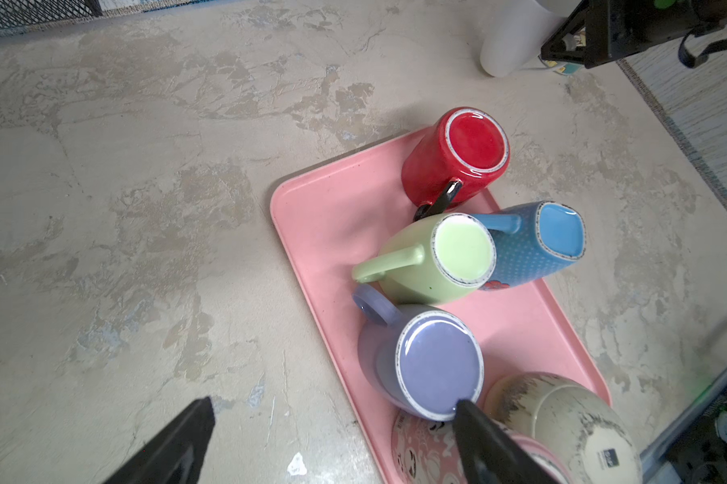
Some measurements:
Operator: In top-left-origin pixel coordinates, would checking whether the y of the red mug located at column 460, row 155 is below the y of the pink mug located at column 425, row 451 numerically return true?
Robot: Yes.
Operator: If this photo were flipped left to right, which half would the blue mug located at column 538, row 230 appear in, right or left?
Robot: Left.
Operator: If the robot collected items in top-down order as shown in the photo, which of the red mug located at column 460, row 155 or the pink mug located at column 425, row 451 would be collected earlier?
Robot: The red mug.
Operator: Supposing the image were spun a quarter turn twice, would the blue mug located at column 538, row 230 lie to the left or right of the pink mug located at column 425, row 451?
Robot: Left.
